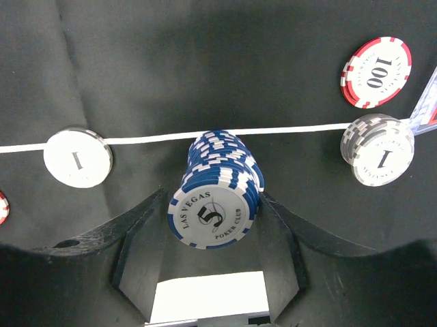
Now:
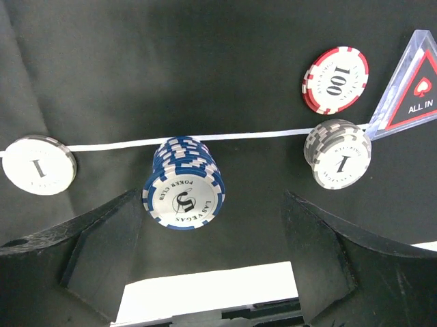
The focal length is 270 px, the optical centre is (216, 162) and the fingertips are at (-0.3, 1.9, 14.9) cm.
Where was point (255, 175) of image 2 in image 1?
[290, 171]
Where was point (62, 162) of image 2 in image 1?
[99, 154]
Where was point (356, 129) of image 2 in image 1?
[398, 122]
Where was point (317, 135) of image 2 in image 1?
[355, 129]
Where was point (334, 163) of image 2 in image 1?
[375, 158]
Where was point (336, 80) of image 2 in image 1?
[377, 72]
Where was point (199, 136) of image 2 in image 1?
[235, 130]
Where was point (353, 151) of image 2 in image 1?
[395, 145]
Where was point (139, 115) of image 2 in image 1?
[176, 108]
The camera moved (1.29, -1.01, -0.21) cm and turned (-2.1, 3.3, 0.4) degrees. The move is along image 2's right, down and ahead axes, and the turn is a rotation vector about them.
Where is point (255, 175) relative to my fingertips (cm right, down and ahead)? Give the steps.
In image 1: (290, 171)
Lens distortion: small
Corrected for the turn = (290, 171) rotated by (2.1, -3.3, -0.4) degrees = (274, 161)
Disparity in x = 274 − 255 = 19 px
Pixels from centre = 274 − 216 = 58 px
Depth = (focal length × move right − pixels from centre × move ahead) / disparity = (270 × 1.29 − 58 × (-0.21)) / 19 = (348.3 − (-12.18)) / 19 = 360.48 / 19 = 19.0 cm
Right of the camera = (x − centre x) × depth / focal length = (255 − 216) × 19.0 / 270 = 2.7 cm
Down from the camera = (y − centre y) × depth / focal length = (175 − 162) × 19.0 / 270 = 0.9 cm
From the fingertips = (right, down, depth) − fingertips = (2.7, 0.9, 19.0) − (-0.3, 1.9, 14.9) = (3.0, -1.0, 4.1) cm
Between the fingers? no
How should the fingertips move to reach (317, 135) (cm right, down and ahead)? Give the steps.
In image 1: (355, 129)
Lens distortion: small, but the parallax is too slight for a reliable depth
Depth ≈ 17.9 cm
Right of the camera = (x − centre x) × depth / focal length = (317 − 216) × 17.9 / 270 = 6.7 cm
Down from the camera = (y − centre y) × depth / focal length = (135 − 162) × 17.9 / 270 = -1.8 cm
From the fingertips = (right, down, depth) − fingertips = (6.7, -1.8, 17.9) − (-0.3, 1.9, 14.9) = (7.0, -3.7, 3.0) cm
Between the fingers? no
